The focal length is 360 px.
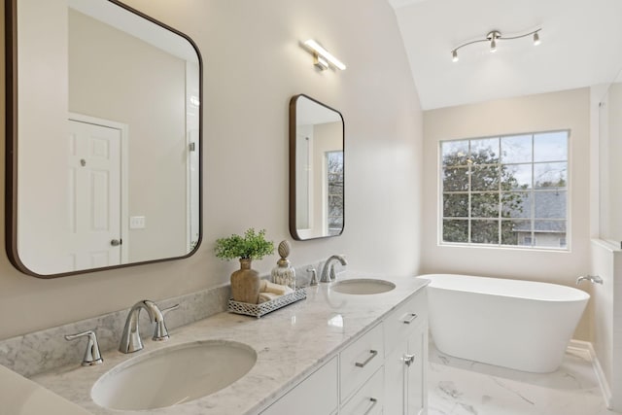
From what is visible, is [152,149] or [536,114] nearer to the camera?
[152,149]

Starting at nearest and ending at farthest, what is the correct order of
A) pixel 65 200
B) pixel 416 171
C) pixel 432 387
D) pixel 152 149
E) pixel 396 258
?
1. pixel 65 200
2. pixel 152 149
3. pixel 432 387
4. pixel 396 258
5. pixel 416 171

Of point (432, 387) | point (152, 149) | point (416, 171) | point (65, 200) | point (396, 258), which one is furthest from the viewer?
point (416, 171)

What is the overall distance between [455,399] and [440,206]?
2182 millimetres

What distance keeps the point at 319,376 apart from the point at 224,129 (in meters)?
1.00

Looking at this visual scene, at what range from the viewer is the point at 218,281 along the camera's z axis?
4.81 feet

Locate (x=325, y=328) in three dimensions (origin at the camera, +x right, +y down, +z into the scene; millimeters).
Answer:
(49, 420, 1258)

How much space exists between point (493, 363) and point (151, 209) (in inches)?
121

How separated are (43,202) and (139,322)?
1.49 feet

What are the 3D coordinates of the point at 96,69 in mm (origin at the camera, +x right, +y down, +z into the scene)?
(-609, -392, 1025)

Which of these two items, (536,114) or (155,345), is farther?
(536,114)

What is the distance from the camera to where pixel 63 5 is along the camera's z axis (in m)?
0.96

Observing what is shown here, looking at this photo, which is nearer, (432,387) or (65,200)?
(65,200)

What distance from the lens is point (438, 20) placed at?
3113 mm

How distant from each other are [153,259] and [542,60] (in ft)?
11.9

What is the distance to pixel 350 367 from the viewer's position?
1.21 meters

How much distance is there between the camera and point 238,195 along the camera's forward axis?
1.56m

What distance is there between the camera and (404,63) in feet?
11.5

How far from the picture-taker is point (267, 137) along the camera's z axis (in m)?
1.74

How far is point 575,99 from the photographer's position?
3439mm

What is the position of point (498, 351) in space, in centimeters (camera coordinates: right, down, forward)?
(156, 120, 301)

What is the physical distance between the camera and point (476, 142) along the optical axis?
13.1 feet

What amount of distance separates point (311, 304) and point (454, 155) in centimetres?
320
